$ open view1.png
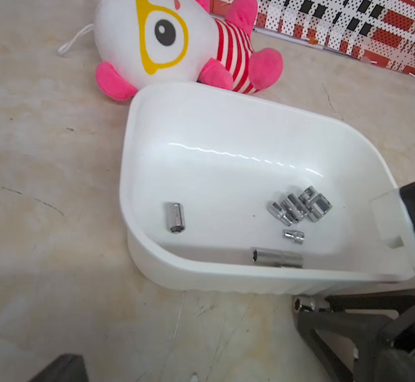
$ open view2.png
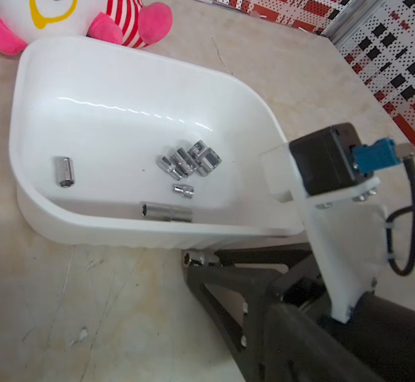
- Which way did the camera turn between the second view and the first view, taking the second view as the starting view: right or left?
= left
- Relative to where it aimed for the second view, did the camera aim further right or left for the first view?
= left
